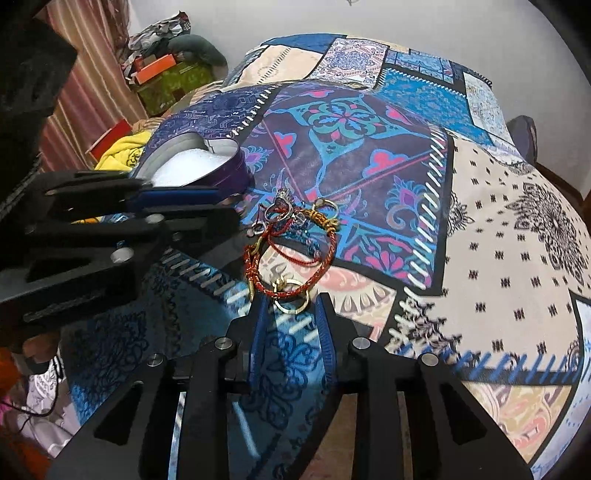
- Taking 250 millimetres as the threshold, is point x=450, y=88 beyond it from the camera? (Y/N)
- Y
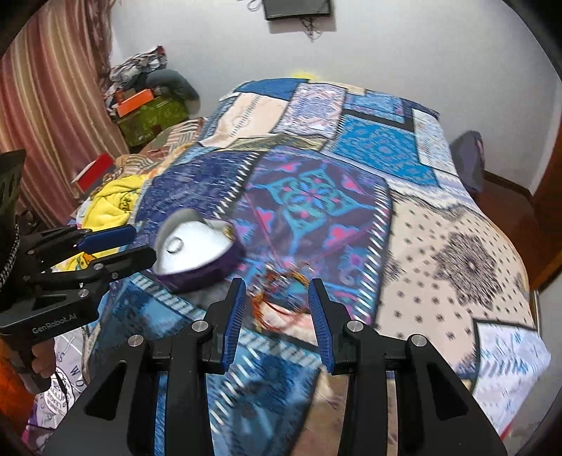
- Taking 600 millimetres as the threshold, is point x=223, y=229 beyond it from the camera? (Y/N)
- N
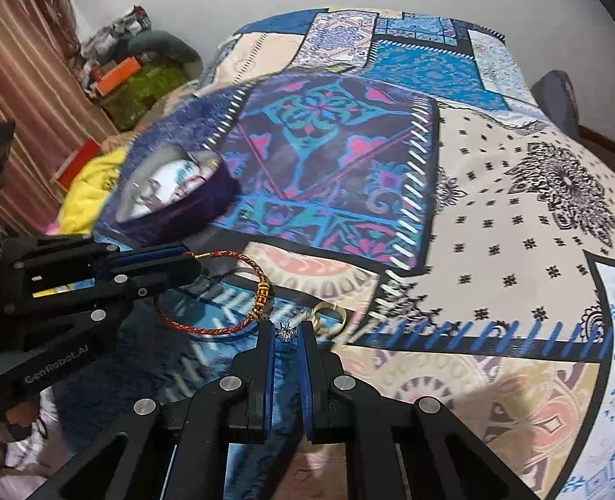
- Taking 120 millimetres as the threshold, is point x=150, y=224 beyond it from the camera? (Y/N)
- Y
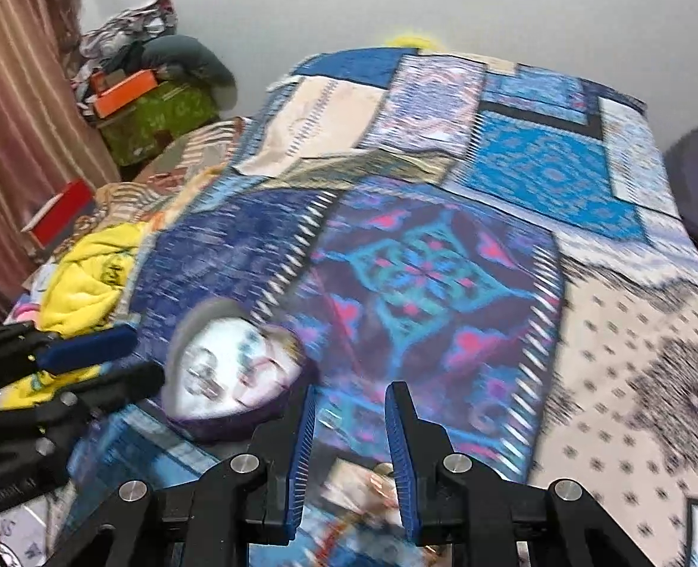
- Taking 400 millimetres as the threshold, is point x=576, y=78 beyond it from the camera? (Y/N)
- Y
